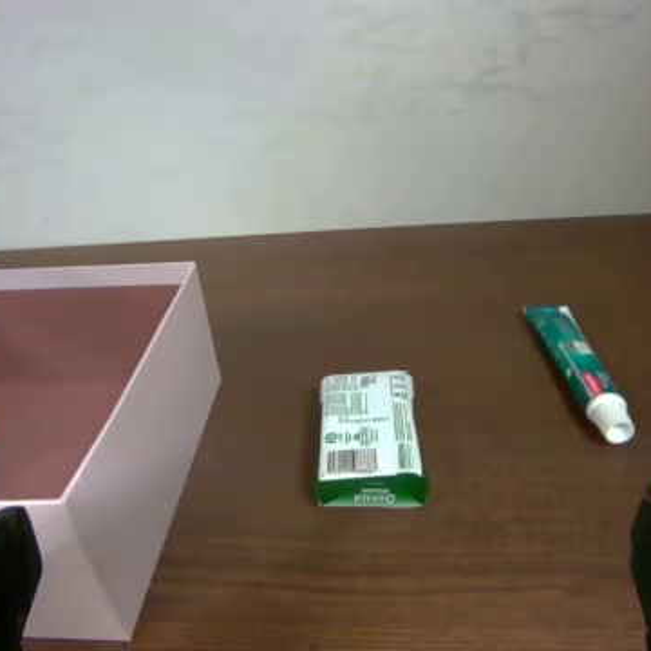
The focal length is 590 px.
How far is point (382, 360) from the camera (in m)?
0.418
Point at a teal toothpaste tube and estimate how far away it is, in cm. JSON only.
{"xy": [550, 317], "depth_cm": 42.0}
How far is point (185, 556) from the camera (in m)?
0.291
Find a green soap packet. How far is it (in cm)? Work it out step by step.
Position in the image: (369, 476)
Edges: (320, 439), (416, 439)
Apparent size = 416 − 320 = 96 px
Physical size ≈ 5.1 cm
Depth = focal length × physical size / apparent size = 590 × 5.1 / 96 = 31.3 cm
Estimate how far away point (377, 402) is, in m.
0.335
